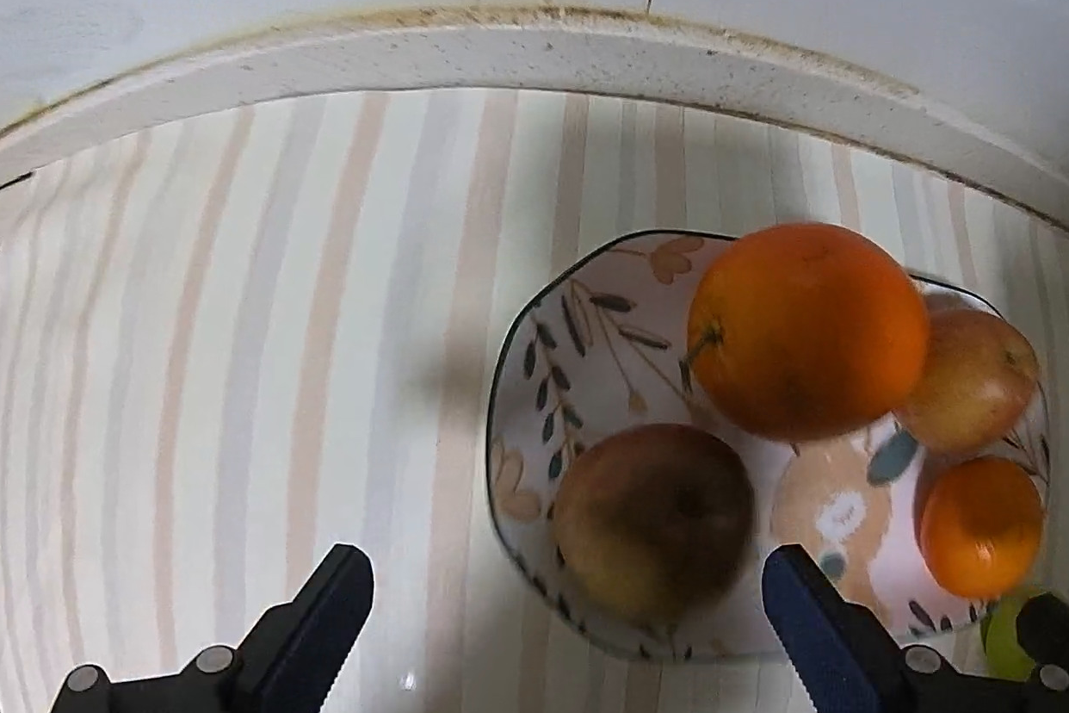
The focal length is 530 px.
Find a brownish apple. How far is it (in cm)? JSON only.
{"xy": [651, 518], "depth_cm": 13.4}
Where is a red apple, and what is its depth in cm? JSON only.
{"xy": [971, 381], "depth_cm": 14.9}
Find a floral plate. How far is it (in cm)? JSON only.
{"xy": [561, 350], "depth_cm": 18.7}
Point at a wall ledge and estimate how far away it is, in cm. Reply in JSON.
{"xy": [526, 47], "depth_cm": 19.3}
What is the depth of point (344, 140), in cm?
21.2
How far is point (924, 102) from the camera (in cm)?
18.8
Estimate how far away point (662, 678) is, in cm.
18.9
